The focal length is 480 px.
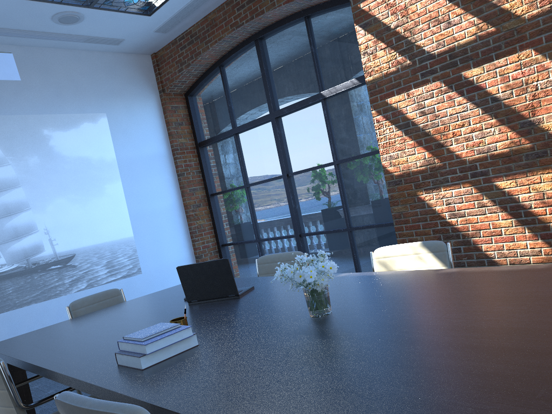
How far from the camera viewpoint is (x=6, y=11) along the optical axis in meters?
5.18

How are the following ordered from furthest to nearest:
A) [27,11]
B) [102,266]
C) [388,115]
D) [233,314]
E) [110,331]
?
1. [102,266]
2. [27,11]
3. [388,115]
4. [110,331]
5. [233,314]

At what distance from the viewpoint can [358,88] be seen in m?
5.45

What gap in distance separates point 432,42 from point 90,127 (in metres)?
4.63

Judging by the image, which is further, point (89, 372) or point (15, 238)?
point (15, 238)

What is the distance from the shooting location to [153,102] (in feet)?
24.2

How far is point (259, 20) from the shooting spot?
231 inches

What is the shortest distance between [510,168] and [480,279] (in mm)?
2085

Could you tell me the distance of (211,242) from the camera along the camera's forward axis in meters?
7.71

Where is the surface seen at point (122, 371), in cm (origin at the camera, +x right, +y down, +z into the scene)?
(-65, 62, 202)

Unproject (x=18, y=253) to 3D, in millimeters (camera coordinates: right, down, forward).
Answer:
(-3159, 331, 5849)

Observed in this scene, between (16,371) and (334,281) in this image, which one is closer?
(334,281)

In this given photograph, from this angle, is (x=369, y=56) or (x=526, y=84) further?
(x=369, y=56)

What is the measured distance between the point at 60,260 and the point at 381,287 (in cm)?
493

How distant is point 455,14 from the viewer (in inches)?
161

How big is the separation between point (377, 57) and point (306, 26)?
1.46 meters

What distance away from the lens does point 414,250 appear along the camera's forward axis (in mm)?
3169

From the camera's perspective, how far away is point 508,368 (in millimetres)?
1294

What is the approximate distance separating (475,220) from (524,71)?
1.28m

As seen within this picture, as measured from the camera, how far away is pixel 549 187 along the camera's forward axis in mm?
3814

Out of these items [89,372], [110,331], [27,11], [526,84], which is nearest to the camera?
[89,372]

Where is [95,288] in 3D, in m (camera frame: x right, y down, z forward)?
(-2.44, 0.84, 6.45)

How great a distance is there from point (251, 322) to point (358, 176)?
3608 millimetres
